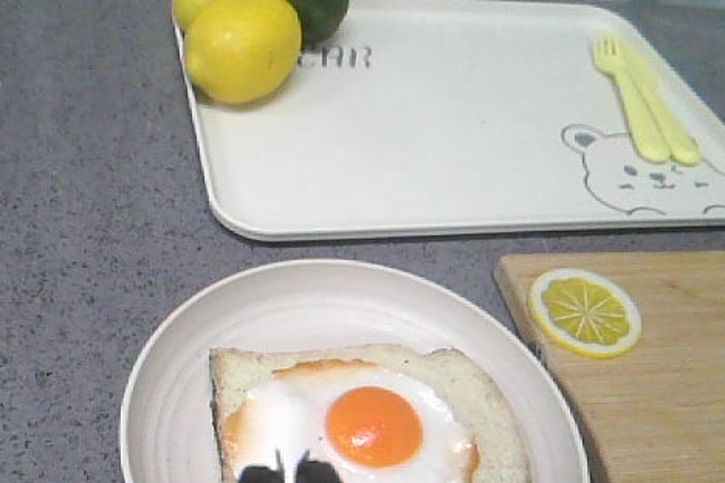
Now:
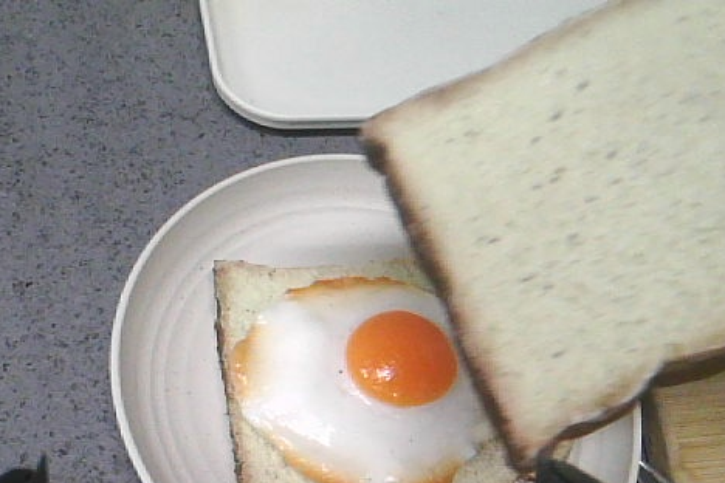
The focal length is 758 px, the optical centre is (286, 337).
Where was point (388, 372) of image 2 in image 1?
[361, 438]
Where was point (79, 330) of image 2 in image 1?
[92, 411]
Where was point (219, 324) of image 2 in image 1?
[214, 402]
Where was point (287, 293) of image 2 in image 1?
[273, 373]
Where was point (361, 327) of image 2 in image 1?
[337, 401]
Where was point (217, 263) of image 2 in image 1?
[212, 351]
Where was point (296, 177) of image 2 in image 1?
[280, 278]
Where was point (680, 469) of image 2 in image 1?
out of view
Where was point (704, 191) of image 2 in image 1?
moved
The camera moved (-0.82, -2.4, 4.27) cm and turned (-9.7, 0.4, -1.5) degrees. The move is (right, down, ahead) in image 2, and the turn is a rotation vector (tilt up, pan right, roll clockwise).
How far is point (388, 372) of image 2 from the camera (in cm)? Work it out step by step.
In image 1: (361, 438)
Lens distortion: small
Corrected for the turn = (361, 438) rotated by (9.7, -0.4, 1.5) degrees = (354, 311)
Shift in y = 311 - 372 = -61 px
Pixels from centre = 311 - 337 = -26 px
Depth = (focal length · move down - pixels from centre · move ahead) / shift = (758 · (-2.4) - (-26) · 4.27) / (-61) = (-1819.2 - (-111.02)) / (-61) = -1708.18 / (-61) = 28.0 cm
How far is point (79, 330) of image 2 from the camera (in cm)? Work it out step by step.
In image 1: (92, 411)
Lens distortion: small
Corrected for the turn = (92, 411) rotated by (9.7, -0.4, 1.5) degrees = (86, 277)
Shift in y = 277 - 330 = -53 px
Pixels from centre = 277 - 337 = -60 px
Depth = (focal length · move down - pixels from centre · move ahead) / shift = (758 · (-2.4) - (-60) · 4.27) / (-53) = (-1819.2 - (-256.2)) / (-53) = -1563 / (-53) = 29.5 cm
